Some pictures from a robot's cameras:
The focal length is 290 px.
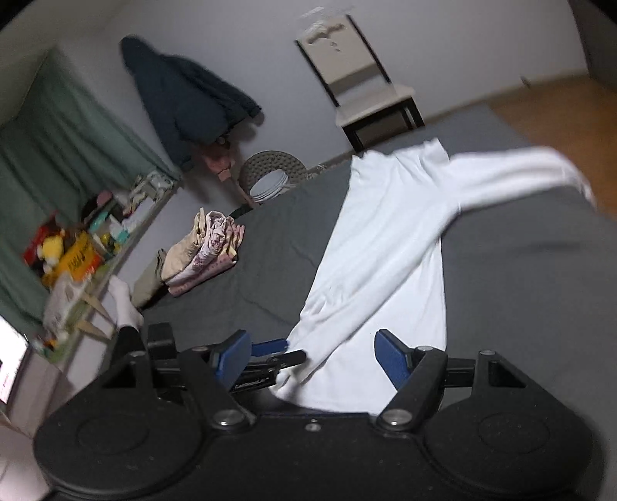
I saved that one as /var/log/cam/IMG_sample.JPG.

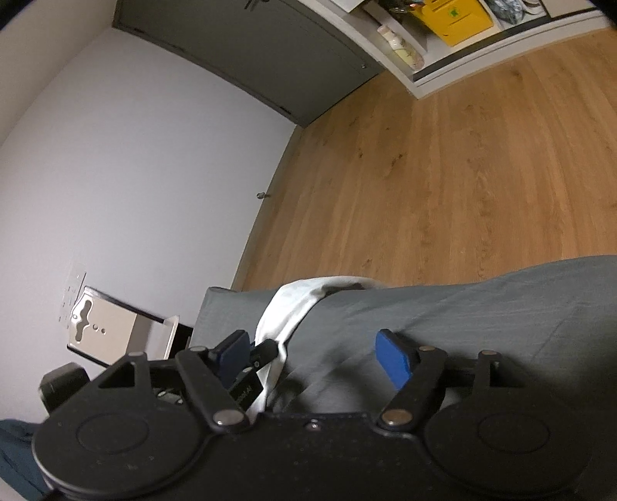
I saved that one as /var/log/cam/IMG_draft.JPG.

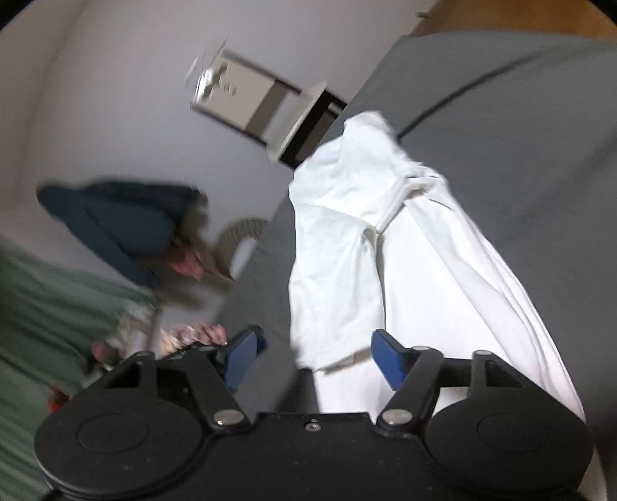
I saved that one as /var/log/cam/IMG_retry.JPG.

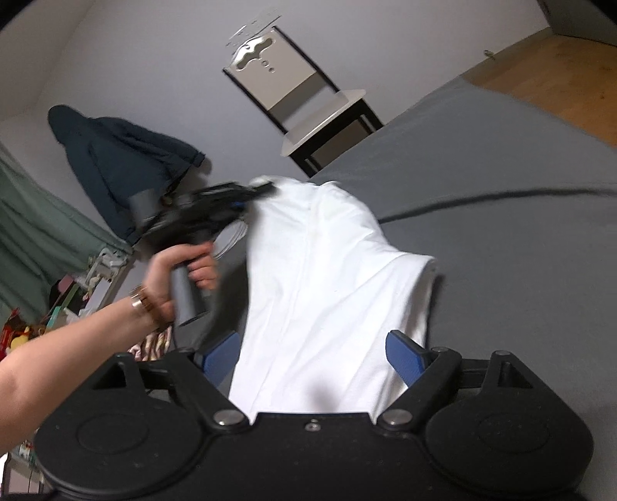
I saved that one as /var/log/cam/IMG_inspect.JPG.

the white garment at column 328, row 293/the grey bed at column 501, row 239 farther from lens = the white garment
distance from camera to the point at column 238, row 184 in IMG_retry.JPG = 159.2 centimeters
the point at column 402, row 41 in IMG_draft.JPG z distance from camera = 91.1 centimeters
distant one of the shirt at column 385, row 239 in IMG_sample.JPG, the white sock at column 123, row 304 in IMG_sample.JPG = the white sock
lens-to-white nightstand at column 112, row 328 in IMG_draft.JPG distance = 115.8 centimeters
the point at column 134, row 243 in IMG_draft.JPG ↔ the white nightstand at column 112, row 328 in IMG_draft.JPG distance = 46.9 centimeters
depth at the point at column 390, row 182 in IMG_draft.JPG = 99.6 centimeters
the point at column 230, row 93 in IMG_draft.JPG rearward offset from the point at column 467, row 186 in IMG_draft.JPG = 99.4 centimeters
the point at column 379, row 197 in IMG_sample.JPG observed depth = 55.2 centimeters
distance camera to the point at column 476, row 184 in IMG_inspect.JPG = 24.3 centimeters
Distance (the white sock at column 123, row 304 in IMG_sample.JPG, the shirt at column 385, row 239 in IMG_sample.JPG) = 69.7 centimeters
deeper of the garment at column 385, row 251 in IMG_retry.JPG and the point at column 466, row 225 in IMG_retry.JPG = the garment at column 385, row 251 in IMG_retry.JPG
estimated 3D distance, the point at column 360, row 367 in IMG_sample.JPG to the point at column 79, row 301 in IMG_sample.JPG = 116.0 centimeters
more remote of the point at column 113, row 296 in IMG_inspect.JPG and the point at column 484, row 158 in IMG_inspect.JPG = the point at column 113, row 296 in IMG_inspect.JPG
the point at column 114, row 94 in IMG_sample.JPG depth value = 115.4 centimeters
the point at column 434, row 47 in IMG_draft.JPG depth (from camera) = 94.3 centimeters
